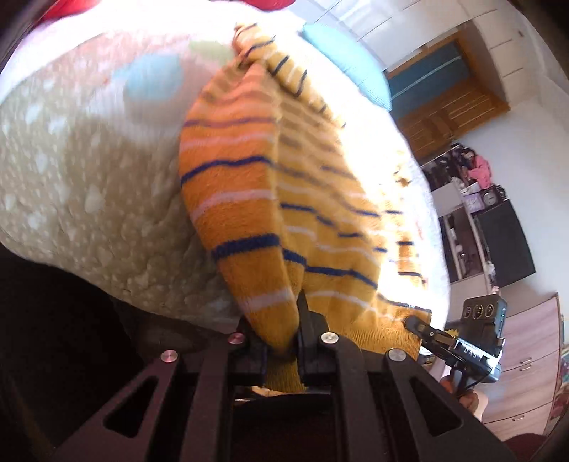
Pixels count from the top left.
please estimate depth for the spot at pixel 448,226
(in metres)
1.441

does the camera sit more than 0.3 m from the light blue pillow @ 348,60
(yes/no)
yes

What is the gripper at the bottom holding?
It is holding a striped cloth.

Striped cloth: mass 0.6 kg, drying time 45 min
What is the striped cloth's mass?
0.6 kg

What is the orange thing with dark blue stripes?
It is a piece of striped cloth.

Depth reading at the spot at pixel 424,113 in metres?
2.335

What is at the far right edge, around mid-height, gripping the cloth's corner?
Another black gripper

